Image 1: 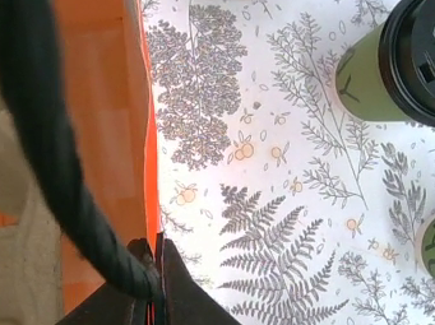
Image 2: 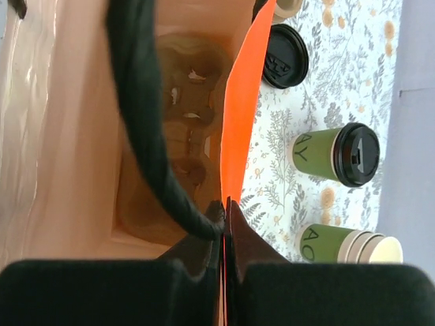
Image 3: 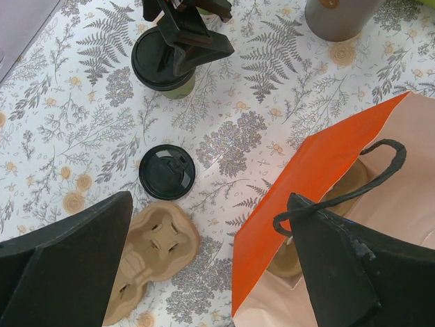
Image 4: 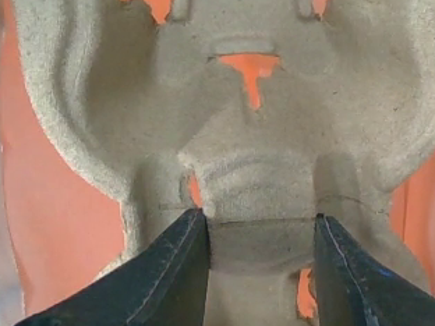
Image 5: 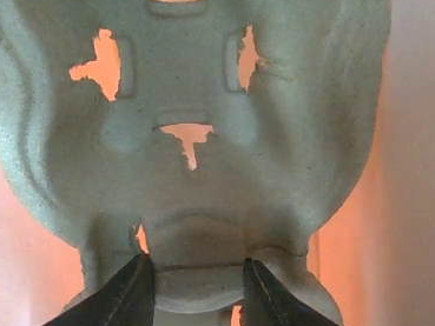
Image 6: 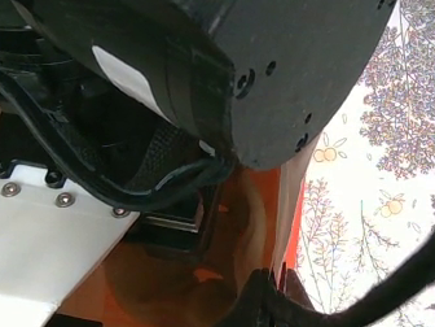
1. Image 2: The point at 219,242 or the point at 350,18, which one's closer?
point at 219,242
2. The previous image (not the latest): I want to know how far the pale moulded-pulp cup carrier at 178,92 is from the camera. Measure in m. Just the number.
0.159
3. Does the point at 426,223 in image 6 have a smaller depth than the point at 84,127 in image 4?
no
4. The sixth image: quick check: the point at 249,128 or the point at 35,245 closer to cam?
point at 249,128
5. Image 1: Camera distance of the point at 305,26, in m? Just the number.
0.426
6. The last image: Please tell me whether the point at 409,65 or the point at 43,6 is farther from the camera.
point at 409,65
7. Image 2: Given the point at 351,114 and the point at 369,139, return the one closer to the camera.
point at 369,139
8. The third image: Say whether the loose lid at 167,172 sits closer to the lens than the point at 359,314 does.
no
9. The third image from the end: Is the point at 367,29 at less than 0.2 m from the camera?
yes
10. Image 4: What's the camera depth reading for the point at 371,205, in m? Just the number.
0.139
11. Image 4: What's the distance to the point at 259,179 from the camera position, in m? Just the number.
0.134
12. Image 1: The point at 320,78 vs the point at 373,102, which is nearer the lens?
point at 373,102
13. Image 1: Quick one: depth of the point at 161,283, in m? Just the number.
0.105
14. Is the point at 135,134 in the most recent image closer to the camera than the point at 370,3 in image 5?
no
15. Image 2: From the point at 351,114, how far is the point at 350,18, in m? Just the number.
0.178
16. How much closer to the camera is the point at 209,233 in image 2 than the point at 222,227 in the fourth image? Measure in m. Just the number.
0.039
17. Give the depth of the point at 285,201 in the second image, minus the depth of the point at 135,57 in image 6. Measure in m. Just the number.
0.420
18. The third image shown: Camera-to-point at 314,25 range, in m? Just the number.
0.459
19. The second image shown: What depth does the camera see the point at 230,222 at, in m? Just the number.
0.111
